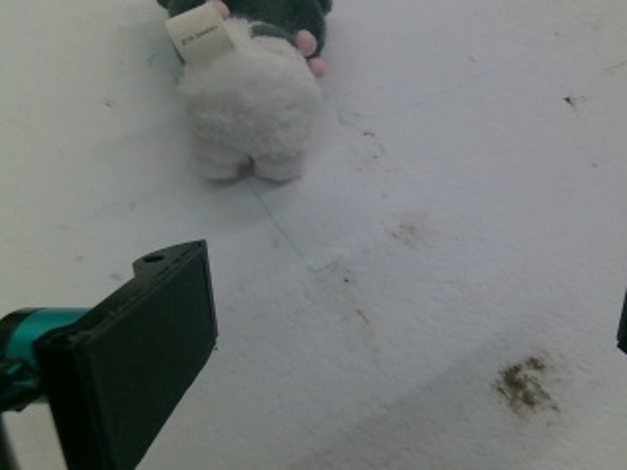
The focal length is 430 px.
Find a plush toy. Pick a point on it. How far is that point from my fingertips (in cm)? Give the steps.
Where the fingertips would meet: at (410, 263), depth ~ 11.4 cm
Plush toy: at (247, 91), depth ~ 14.1 cm
Ahead = object depth - fingertip depth = 14.1 - 11.4 = 2.7 cm
Right of the fingertips ~ -5.2 cm
Down from the fingertips ~ -5.5 cm
Total distance = sqrt(ahead**2 + right**2 + down**2) = sqrt(2.7**2 + (-5.2)**2 + (-5.5)**2) = 8.0 cm
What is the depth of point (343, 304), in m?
0.162
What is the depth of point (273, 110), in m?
0.146
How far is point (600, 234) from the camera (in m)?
0.190
